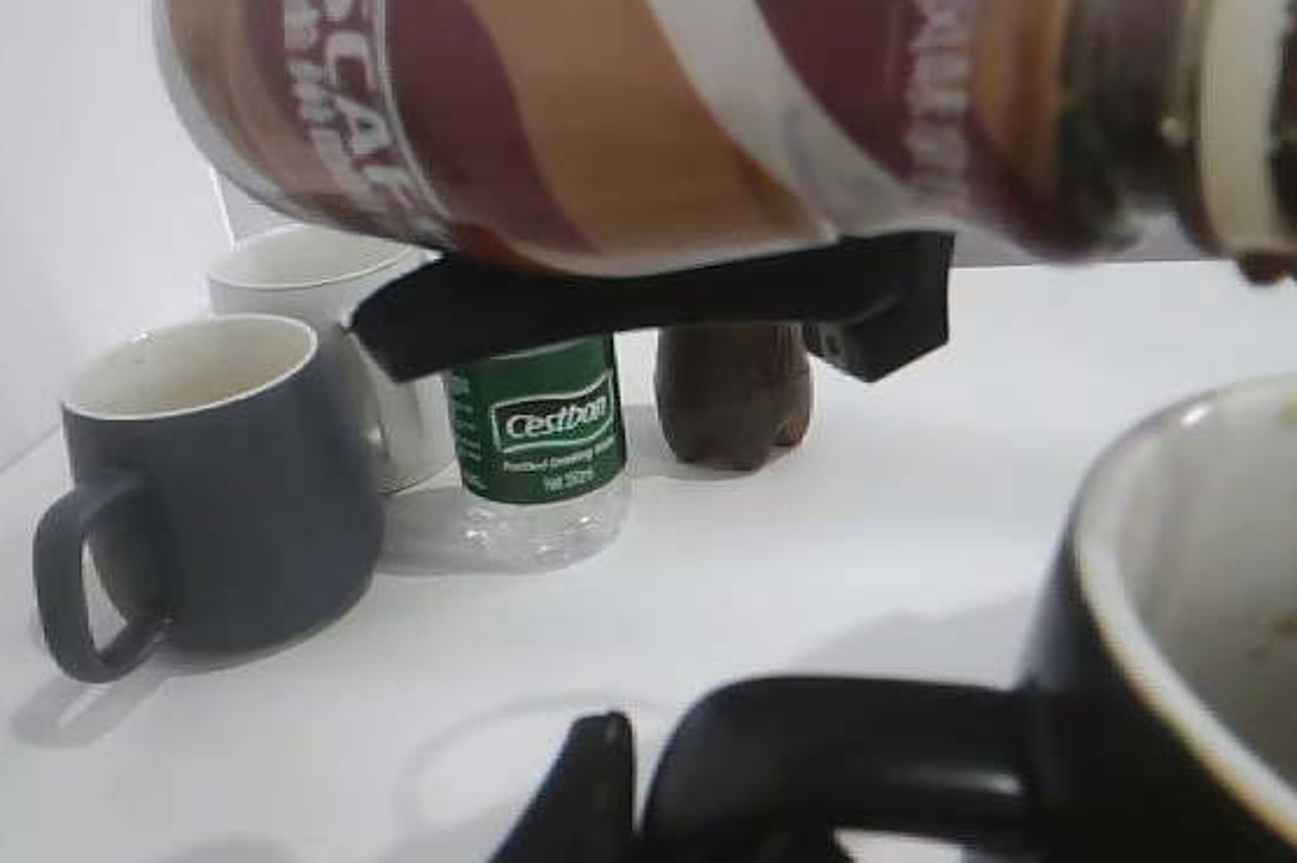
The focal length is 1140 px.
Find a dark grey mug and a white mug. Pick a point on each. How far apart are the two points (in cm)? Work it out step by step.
Dark grey mug: at (222, 507), depth ≈ 33.7 cm
White mug: at (304, 274), depth ≈ 43.9 cm
Gap in the image plane ≈ 8.8 cm
Depth gap = 43.9 − 33.7 = 10.2 cm
Total distance = √(gap in the image plane² + depth gap²) = √(8.8² + 10.2²) = 13.5 cm
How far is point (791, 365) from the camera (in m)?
0.427
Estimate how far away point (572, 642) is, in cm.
35.4
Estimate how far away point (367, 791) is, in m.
0.306
